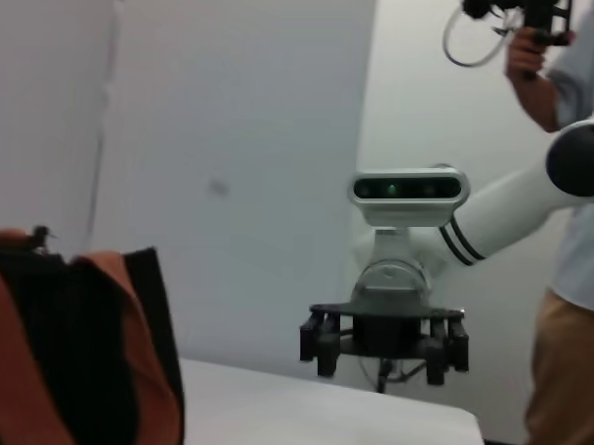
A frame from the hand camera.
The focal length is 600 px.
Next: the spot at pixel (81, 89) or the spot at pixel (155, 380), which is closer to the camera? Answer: the spot at pixel (155, 380)
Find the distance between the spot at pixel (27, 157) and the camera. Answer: 77.8 cm
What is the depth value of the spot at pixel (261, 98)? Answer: 89.6 cm
